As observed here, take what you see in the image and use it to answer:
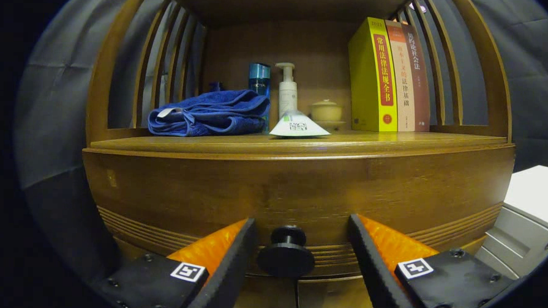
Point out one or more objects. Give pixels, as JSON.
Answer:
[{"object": "dark round knob", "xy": [287, 253]}]

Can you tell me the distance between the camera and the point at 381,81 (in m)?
0.34

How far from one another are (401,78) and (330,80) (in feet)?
0.71

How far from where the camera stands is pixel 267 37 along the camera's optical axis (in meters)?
0.50

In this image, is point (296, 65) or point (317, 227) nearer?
point (317, 227)

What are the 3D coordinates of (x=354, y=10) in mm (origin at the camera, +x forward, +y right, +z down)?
(402, 217, -484)

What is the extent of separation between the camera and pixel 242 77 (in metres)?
0.53

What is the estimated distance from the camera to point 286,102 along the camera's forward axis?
491 millimetres

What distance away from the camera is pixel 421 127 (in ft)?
1.14

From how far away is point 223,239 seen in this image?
0.393 feet

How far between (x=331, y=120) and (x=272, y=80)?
211mm

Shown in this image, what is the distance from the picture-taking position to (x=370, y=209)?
0.516ft

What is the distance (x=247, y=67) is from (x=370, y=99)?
35.3cm

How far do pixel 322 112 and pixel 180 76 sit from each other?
0.38 m

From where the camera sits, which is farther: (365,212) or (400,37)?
(400,37)

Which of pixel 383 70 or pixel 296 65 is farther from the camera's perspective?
pixel 296 65

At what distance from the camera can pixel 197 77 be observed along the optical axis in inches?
20.25

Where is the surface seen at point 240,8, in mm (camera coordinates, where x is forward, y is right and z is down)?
(428, -118, -475)
